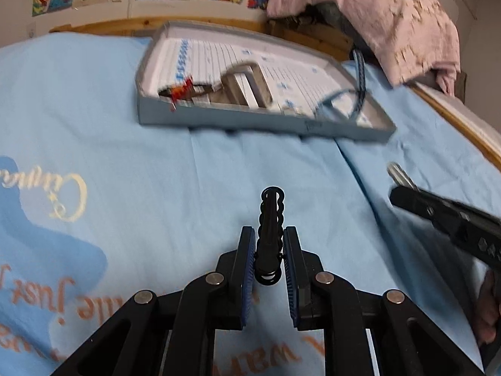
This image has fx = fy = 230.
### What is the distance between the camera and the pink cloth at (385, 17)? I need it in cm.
About 43.5 cm

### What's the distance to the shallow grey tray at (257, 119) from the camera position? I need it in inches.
About 9.0 in

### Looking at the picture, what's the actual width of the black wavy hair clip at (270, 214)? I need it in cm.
About 1.2 cm

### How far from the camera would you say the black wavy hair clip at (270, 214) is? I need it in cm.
About 12.3 cm

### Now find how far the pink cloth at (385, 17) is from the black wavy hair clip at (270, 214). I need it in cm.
About 60.2 cm

